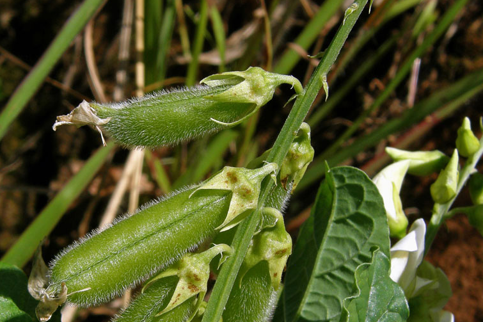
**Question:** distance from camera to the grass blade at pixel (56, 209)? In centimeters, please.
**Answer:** The depth is 20.0 cm.

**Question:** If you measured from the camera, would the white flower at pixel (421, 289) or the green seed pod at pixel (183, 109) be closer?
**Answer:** The green seed pod sits closer.

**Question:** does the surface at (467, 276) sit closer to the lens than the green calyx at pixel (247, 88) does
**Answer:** no

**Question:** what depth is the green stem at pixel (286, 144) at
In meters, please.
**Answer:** I'd say 0.131 m.

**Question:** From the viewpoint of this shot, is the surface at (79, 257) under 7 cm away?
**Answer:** no

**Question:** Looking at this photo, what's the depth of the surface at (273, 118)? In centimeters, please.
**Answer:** It's about 25.7 cm away.

